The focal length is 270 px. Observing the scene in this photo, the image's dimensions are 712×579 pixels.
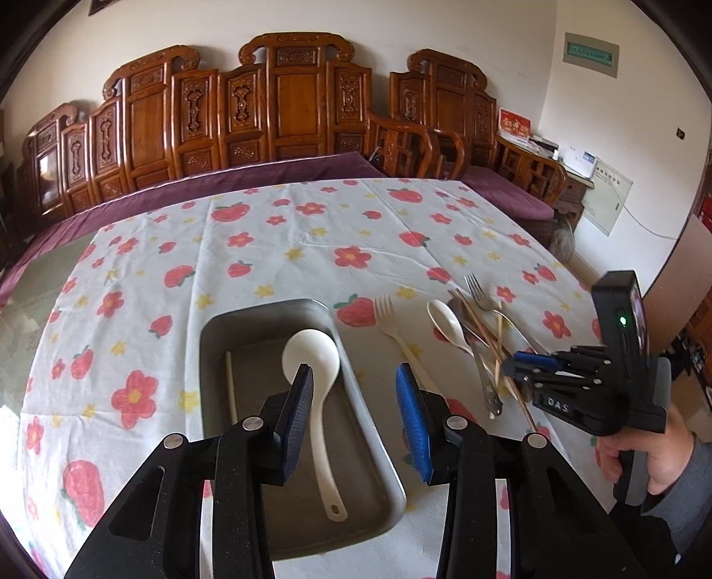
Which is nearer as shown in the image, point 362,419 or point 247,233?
point 362,419

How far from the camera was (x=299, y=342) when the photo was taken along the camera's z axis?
0.843 feet

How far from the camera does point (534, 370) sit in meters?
0.206

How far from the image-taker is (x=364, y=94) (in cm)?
102.1

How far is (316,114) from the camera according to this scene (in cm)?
101.5

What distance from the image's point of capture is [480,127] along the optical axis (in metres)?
1.240

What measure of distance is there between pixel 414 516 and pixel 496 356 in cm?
19.9

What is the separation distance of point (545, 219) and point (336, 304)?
118.4 cm

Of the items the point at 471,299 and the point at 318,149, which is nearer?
the point at 471,299

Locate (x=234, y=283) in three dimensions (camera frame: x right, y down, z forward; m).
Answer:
(-0.162, -0.026, 0.343)

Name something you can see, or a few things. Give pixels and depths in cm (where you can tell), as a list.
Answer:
- pale chopstick (230, 383): 23.9 cm
- white ladle (312, 356)
- strawberry-and-flower tablecloth (312, 232): 44.3 cm
- metal tray (209, 339): 22.7 cm

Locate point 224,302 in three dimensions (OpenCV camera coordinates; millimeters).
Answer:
(-166, -1, 318)

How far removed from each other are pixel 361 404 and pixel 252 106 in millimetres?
1263

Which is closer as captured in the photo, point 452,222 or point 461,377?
point 461,377

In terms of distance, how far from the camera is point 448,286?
1.236ft

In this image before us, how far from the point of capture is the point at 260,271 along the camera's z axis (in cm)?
36.3

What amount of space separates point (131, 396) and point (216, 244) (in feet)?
0.906

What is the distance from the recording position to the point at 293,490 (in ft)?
0.586
